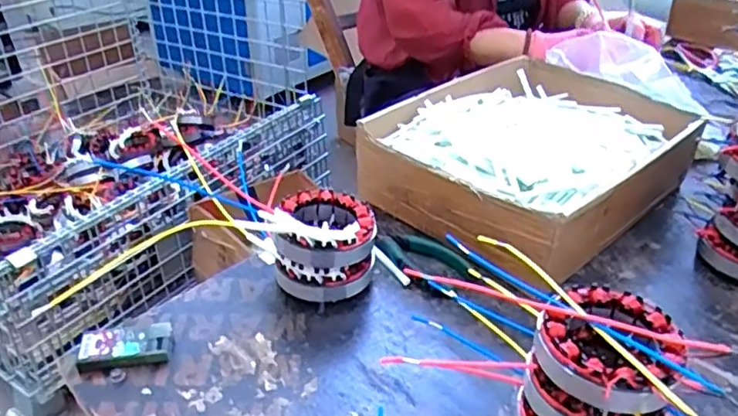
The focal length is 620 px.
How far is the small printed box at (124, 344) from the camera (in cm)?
48.2
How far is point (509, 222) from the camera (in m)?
0.620
